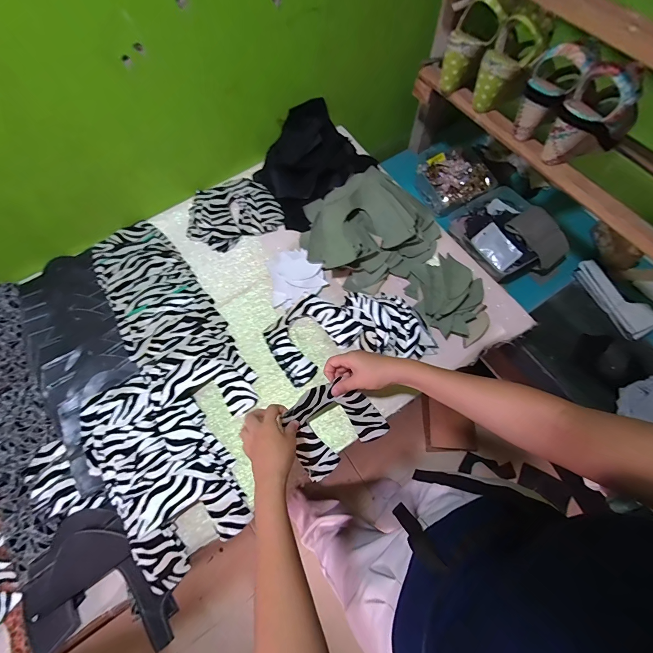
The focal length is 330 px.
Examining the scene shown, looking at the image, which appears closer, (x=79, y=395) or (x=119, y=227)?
(x=79, y=395)

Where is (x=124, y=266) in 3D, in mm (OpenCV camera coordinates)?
(-398, -117, 644)

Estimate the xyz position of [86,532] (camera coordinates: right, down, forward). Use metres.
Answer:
(-0.348, 0.298, 0.474)

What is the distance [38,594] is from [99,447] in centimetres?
19.5

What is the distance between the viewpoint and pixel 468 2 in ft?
1.905

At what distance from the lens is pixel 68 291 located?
2.038ft

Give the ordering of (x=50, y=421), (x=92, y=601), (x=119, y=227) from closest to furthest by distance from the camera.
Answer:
(x=92, y=601)
(x=50, y=421)
(x=119, y=227)

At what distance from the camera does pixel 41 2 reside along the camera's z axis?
41.5cm

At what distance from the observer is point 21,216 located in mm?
568

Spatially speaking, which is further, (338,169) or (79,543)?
(338,169)

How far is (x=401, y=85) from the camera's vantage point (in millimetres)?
818

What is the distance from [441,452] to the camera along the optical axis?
1.194 m

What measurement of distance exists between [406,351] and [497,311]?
189mm

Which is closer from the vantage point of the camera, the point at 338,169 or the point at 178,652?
the point at 338,169

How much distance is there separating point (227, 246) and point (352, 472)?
92.2 centimetres

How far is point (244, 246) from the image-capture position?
670 mm

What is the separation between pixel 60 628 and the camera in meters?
0.437

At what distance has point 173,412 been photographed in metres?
0.530

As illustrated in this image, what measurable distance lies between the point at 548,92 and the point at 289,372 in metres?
0.628

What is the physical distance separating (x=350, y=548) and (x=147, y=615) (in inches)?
14.59

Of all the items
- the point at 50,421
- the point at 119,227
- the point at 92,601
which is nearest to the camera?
the point at 92,601

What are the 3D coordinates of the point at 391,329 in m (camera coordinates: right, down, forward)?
(0.114, 0.006, 0.577)

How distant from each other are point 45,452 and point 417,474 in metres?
0.683
